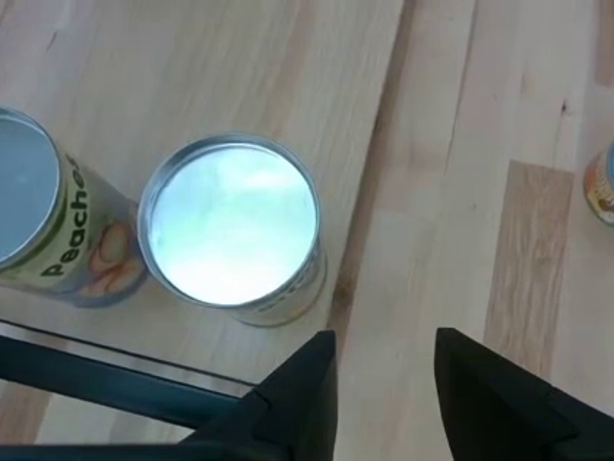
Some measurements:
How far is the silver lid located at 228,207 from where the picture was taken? Roughly 7.1 inches.
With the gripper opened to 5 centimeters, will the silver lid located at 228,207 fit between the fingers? no
